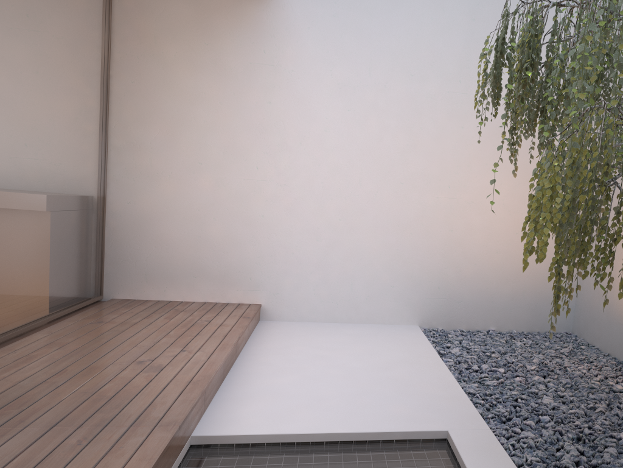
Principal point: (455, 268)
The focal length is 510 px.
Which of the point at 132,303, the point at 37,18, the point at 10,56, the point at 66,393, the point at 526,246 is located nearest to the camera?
the point at 526,246

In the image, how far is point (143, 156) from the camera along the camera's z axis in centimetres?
381

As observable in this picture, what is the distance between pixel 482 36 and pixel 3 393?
3.87 m

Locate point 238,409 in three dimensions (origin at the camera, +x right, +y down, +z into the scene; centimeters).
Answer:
(-102, 67, 243)

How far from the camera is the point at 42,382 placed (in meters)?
2.19

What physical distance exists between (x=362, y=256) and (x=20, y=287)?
219 cm

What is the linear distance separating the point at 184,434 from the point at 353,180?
2580 mm

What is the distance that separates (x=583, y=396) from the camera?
10.2ft

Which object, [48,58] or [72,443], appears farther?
[48,58]

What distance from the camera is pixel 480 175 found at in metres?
4.44

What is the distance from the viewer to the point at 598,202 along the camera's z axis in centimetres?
158

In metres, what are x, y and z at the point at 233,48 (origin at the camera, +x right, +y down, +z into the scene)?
(-1.70, -1.66, 3.86)

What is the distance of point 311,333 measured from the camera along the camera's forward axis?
12.8 feet

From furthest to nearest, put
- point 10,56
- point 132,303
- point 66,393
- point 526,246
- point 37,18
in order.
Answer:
point 132,303
point 37,18
point 10,56
point 66,393
point 526,246

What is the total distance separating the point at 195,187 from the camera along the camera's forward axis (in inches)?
154

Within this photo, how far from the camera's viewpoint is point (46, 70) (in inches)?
115

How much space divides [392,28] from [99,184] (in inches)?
96.9

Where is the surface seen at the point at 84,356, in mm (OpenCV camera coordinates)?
(-1854, 439, 2570)

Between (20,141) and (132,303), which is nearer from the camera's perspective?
(20,141)

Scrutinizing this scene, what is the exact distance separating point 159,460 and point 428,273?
2915mm

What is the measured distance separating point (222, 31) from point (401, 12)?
4.49ft

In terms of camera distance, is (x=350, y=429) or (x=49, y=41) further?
(x=49, y=41)

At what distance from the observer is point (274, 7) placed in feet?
12.8
